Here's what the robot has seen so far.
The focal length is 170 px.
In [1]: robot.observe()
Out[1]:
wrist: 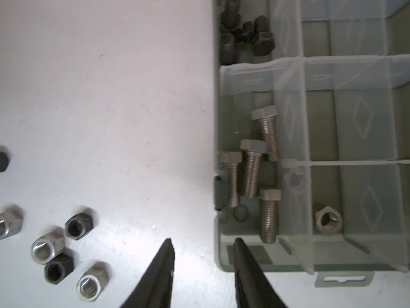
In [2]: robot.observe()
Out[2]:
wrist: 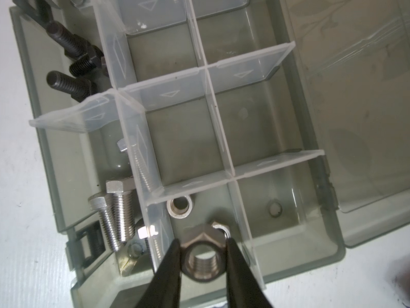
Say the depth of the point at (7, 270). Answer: 16.7 cm
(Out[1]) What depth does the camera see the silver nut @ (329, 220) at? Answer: 17.3 cm
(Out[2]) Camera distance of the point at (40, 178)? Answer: 16.9 cm
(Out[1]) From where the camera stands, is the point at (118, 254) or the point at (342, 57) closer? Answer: the point at (342, 57)
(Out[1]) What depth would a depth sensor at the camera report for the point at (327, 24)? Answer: 18.6 cm
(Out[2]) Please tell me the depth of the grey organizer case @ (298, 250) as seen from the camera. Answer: 14.5 cm
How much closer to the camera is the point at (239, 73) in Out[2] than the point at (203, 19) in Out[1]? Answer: 5.2 cm
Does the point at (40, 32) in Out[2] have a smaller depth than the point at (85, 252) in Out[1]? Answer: yes
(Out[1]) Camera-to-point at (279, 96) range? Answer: 16.8 cm
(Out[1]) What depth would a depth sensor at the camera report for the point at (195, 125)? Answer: 18.6 cm
